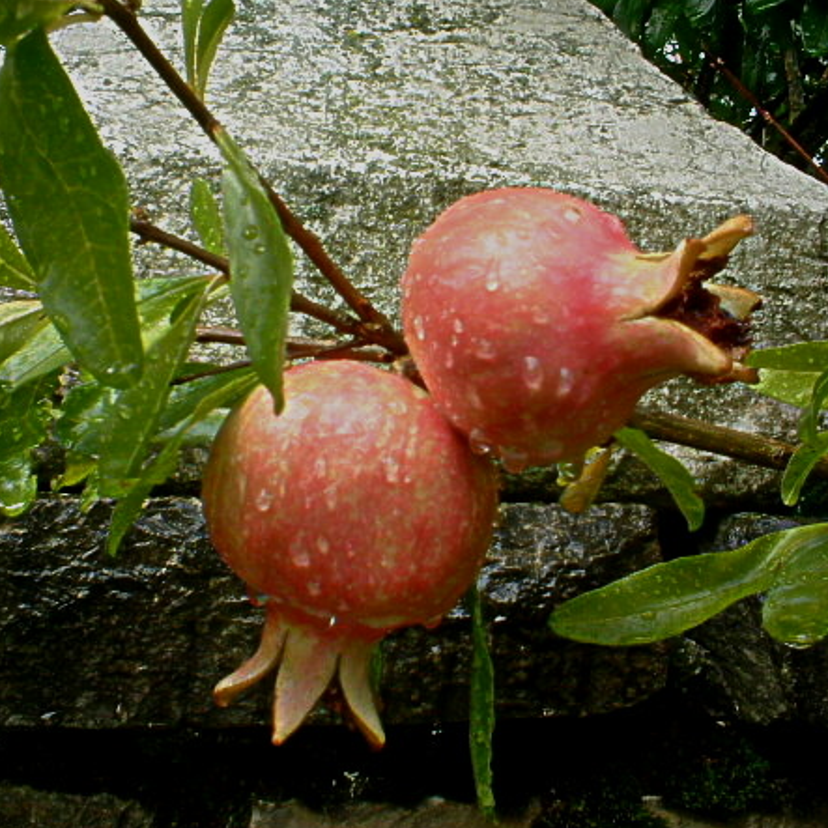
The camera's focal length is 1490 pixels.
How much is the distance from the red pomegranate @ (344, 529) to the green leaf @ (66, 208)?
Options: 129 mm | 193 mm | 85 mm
85 mm
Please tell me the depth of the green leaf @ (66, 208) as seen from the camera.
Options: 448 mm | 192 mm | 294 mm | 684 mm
294 mm
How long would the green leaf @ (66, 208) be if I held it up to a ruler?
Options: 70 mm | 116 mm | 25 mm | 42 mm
70 mm
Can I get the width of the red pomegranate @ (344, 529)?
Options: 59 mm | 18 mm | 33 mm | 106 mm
59 mm
